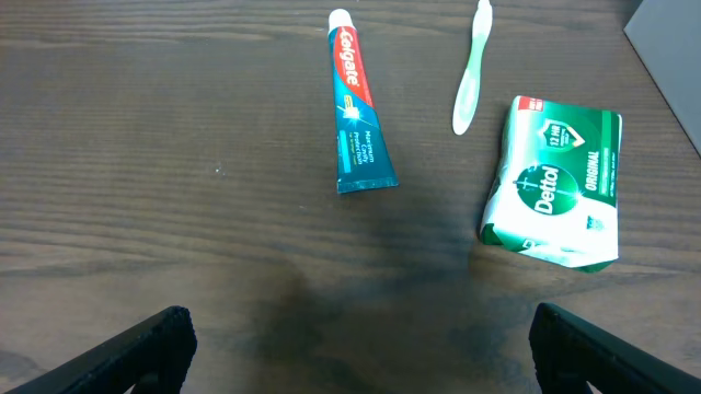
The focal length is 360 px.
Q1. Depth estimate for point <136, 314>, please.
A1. 18.3 centimetres

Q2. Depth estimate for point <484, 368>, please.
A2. 15.9 centimetres

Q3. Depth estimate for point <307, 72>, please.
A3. 25.4 centimetres

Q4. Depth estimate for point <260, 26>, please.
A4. 28.3 centimetres

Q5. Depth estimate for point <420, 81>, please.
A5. 24.2 centimetres

